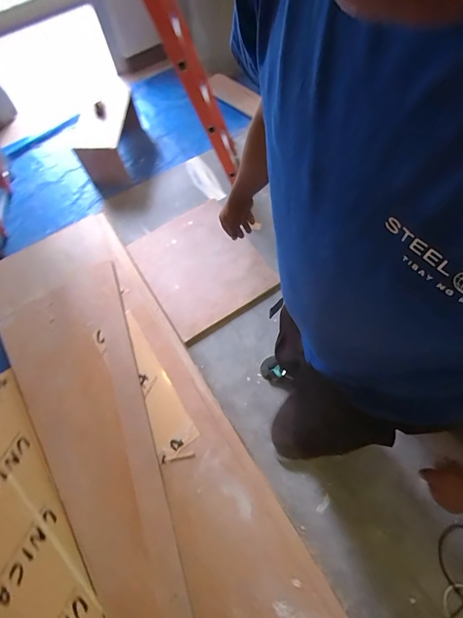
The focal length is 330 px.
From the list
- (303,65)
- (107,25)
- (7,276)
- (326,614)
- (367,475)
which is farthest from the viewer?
(107,25)

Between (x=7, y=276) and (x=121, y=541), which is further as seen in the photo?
(x=7, y=276)

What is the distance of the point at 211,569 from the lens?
107.0 cm

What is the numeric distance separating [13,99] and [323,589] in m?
2.706

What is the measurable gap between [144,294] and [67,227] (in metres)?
0.570

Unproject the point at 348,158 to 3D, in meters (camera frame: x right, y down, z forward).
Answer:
(0.074, -0.094, 0.205)

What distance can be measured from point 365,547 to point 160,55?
2.733m

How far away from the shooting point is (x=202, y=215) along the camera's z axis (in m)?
1.717

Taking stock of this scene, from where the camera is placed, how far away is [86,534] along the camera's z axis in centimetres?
114.7

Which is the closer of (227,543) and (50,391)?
(227,543)

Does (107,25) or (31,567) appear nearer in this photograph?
(31,567)

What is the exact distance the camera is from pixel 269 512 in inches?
46.54

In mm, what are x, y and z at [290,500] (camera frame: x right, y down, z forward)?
(219, 713, 1212)

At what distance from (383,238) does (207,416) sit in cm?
118.7

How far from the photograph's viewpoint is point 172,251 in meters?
1.631

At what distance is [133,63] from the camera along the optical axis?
2.001 metres

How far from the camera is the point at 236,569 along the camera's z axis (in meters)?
1.079

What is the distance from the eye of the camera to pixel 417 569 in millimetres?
1098

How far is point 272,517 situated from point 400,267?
1.245 meters

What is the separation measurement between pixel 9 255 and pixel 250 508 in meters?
1.558

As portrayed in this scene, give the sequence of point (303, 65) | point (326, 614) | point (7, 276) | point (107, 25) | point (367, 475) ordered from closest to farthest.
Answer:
1. point (303, 65)
2. point (326, 614)
3. point (367, 475)
4. point (7, 276)
5. point (107, 25)

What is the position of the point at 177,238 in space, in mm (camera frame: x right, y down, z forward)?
(-278, -360, 1667)

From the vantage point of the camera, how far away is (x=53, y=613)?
42.44 inches
